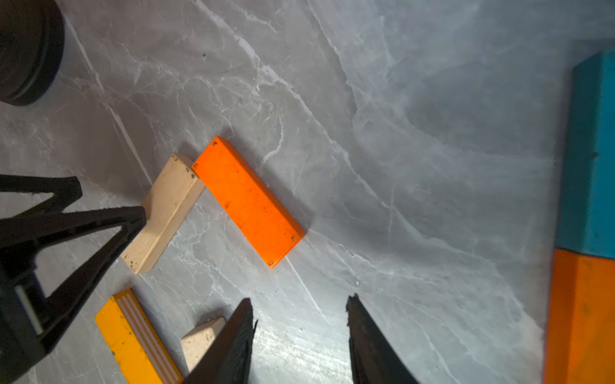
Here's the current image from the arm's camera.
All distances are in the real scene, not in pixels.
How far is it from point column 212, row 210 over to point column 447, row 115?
172 mm
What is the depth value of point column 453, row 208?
127 mm
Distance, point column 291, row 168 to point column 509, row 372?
163 mm
